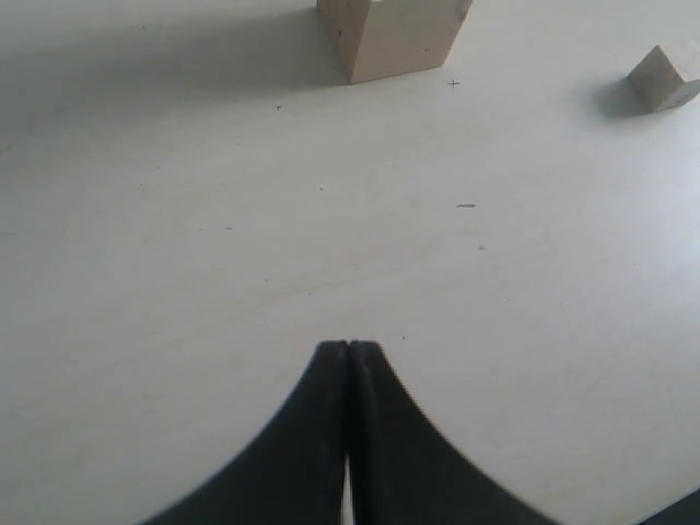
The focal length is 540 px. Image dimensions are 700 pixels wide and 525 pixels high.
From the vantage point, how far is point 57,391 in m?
0.294

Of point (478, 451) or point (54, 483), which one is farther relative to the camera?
point (478, 451)

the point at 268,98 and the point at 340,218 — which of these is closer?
the point at 340,218

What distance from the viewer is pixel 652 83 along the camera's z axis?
425mm

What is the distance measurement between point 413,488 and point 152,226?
0.995 ft

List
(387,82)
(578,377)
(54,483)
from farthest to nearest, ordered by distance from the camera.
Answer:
1. (387,82)
2. (578,377)
3. (54,483)

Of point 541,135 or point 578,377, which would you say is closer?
point 578,377

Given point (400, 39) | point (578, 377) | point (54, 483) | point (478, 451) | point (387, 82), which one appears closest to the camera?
point (54, 483)

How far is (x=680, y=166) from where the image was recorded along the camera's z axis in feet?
1.363

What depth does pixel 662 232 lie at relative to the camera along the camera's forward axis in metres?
0.390

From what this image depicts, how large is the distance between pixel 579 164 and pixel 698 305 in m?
0.125

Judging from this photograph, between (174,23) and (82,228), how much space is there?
17.1 centimetres

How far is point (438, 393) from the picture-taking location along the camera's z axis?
12.68 inches

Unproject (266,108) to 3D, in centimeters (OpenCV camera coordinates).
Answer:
(-5.8, -9.2, 38.3)

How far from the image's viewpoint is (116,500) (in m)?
0.278

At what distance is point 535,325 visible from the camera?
348mm

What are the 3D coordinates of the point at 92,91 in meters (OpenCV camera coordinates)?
(-0.173, -0.100, 0.368)

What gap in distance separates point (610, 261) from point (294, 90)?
0.253m

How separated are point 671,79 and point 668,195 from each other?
0.289 feet

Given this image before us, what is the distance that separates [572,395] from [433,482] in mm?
303

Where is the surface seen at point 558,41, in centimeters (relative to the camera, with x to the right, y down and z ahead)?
(17.4, -16.3, 44.9)

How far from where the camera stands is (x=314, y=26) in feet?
1.373

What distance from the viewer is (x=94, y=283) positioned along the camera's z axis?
1.045 ft
